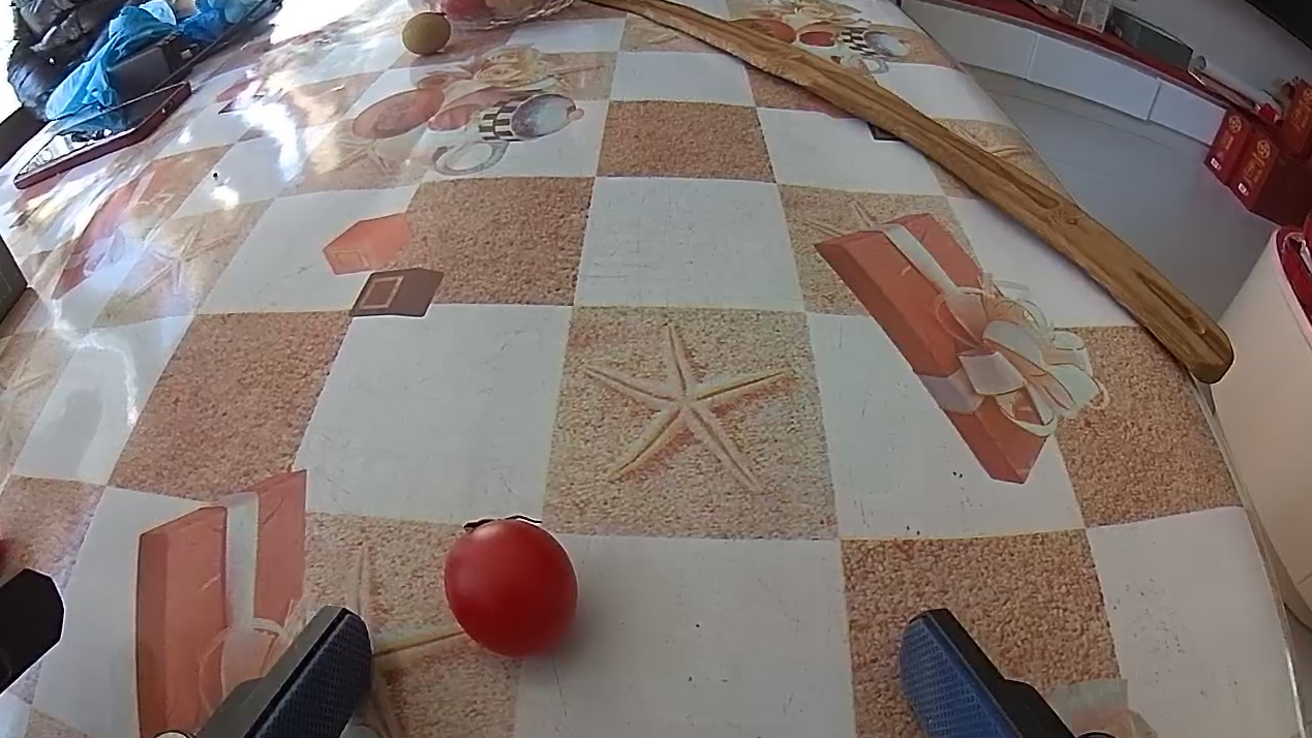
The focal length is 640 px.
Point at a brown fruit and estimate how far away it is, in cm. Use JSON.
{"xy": [427, 33], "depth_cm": 28.4}
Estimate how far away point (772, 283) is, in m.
0.170
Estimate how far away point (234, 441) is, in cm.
14.1
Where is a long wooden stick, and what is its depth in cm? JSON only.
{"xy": [1007, 187], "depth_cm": 18.4}
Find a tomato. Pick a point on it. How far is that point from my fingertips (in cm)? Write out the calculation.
Where the fingertips would meet: at (637, 605), depth ≈ 12.9 cm
Tomato: at (508, 579), depth ≈ 10.1 cm
Ahead = object depth − fingertip depth = 10.1 − 12.9 = -2.8 cm
Right of the fingertips ≈ -2.1 cm
Down from the fingertips ≈ -1.2 cm
Distance = √(ahead² + right² + down²) = √((-2.8)² + (-2.1)² + (-1.2)²) = 3.7 cm
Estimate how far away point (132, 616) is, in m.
0.112
